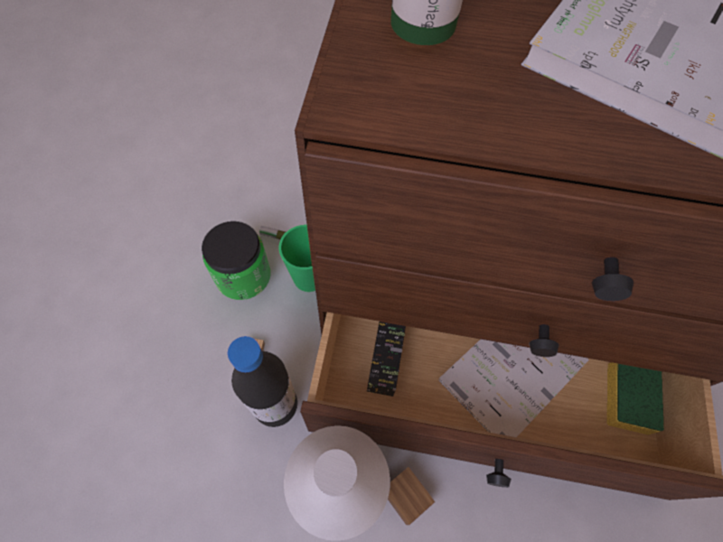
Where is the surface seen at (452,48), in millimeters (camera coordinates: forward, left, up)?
(366, -66, 163)

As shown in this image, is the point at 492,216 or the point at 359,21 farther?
the point at 359,21

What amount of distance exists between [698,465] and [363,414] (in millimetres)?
386

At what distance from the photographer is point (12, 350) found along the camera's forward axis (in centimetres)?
69.3

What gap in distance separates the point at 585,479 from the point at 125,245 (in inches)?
28.09

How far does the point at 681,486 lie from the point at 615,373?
168 millimetres

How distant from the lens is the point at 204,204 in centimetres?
80.9

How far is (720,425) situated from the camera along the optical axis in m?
0.674

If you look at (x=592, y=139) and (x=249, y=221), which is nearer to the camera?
(x=592, y=139)

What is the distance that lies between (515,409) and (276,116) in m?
0.627

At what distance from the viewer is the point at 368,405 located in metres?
0.665

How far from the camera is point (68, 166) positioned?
83.5cm

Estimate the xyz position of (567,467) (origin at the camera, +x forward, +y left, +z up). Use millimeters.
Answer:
(545, -224, -214)

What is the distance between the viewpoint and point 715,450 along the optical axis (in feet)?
1.802

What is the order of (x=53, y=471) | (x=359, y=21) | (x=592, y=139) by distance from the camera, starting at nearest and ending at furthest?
(x=592, y=139)
(x=359, y=21)
(x=53, y=471)

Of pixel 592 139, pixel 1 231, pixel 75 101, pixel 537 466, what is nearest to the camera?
pixel 592 139

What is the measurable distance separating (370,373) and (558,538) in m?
0.301

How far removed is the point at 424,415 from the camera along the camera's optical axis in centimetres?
66.0

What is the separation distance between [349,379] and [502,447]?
0.231 m

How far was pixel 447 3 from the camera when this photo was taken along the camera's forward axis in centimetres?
33.9

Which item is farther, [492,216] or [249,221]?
[249,221]

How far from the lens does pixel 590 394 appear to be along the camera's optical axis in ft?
2.229

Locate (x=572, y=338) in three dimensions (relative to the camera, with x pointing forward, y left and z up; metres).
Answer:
(0.515, -0.217, -0.069)
